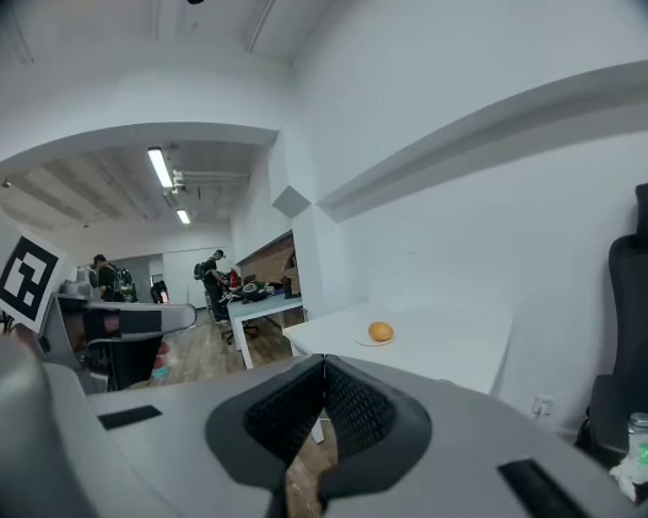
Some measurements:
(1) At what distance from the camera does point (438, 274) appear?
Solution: 0.75m
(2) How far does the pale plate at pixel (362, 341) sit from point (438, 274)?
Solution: 0.46m
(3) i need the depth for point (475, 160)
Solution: 0.54m
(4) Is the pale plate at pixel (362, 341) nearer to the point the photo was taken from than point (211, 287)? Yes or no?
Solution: yes
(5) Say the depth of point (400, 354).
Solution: 0.49m
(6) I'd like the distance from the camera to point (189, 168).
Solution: 2.80m
